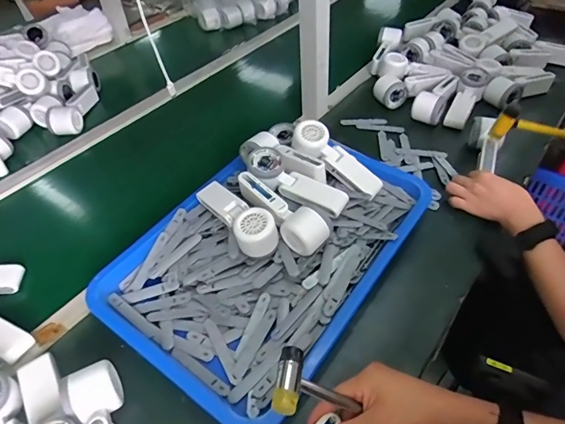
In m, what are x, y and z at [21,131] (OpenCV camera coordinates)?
(-0.572, -0.177, 0.900)

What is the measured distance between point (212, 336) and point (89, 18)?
1.074m

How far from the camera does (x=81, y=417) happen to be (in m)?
0.447

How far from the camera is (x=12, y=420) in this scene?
0.465 m

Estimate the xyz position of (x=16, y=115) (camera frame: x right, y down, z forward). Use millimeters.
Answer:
(-581, -211, 898)

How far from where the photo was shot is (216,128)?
39.50 inches

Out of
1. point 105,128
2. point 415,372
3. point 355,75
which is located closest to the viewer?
point 415,372

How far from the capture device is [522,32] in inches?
41.68

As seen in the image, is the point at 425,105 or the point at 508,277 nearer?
the point at 508,277

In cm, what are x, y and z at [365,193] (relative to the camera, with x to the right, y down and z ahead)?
(13.1, -2.9, 65.3)

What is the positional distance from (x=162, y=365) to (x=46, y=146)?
2.364ft

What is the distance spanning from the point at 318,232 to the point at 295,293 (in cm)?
9.0

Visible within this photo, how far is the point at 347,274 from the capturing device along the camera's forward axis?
558mm

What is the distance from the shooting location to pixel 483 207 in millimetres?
631

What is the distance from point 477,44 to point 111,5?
3.298 ft

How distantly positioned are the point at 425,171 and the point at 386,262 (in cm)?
25.6

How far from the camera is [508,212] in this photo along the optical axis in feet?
1.991

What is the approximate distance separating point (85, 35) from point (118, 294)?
3.055 feet

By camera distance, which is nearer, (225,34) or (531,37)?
(531,37)

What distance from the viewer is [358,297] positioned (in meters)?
0.561

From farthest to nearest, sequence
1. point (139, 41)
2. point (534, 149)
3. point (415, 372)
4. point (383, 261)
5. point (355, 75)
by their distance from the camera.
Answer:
point (139, 41) → point (355, 75) → point (534, 149) → point (383, 261) → point (415, 372)

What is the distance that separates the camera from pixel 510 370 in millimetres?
432

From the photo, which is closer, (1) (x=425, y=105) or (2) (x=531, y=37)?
(1) (x=425, y=105)
